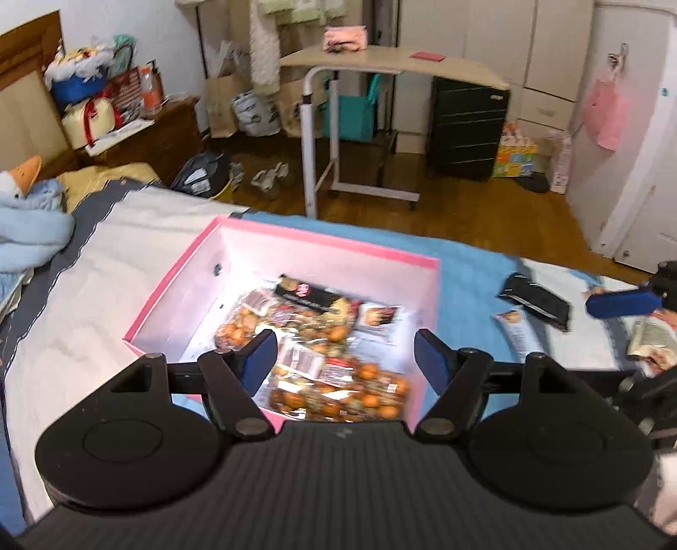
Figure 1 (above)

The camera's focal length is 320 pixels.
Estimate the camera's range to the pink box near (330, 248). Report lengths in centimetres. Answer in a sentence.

The pink box near (330, 248) has a depth from the camera of 36.8 centimeters.

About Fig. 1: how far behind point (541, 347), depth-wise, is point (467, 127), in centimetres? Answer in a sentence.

Point (467, 127) is farther from the camera than point (541, 347) by 91.7 centimeters.

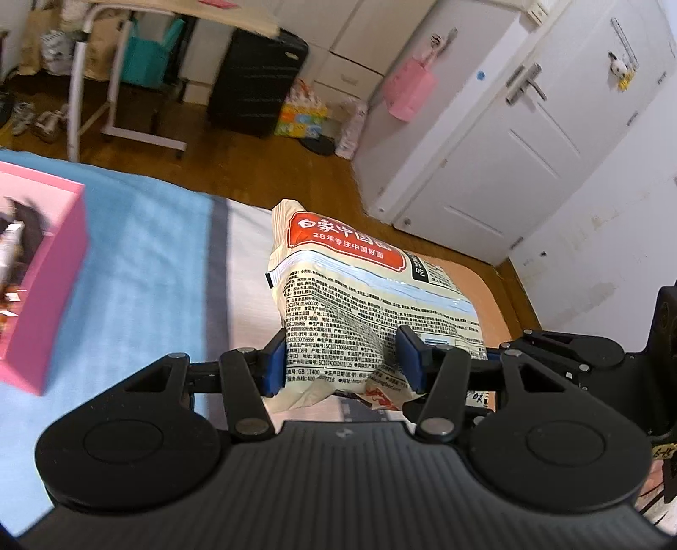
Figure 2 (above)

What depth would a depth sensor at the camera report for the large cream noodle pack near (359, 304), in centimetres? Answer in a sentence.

In this image, the depth of the large cream noodle pack near (359, 304) is roughly 16.0 centimeters.

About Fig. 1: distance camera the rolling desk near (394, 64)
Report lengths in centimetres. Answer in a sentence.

Seen from the camera, the rolling desk near (394, 64) lies at a depth of 68.2 centimeters.

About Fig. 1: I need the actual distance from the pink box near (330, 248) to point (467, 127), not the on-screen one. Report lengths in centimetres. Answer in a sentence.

The 3D distance between the pink box near (330, 248) and point (467, 127) comes to 124.1 centimeters.

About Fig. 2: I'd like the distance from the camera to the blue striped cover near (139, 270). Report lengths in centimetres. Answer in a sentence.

Relative to the camera, the blue striped cover near (139, 270) sits at a depth of 33.5 centimeters.

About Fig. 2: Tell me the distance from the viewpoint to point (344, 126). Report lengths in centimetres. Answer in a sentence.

In camera coordinates, point (344, 126) has a depth of 169.7 centimeters.

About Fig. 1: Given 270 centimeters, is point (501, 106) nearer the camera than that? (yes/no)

yes

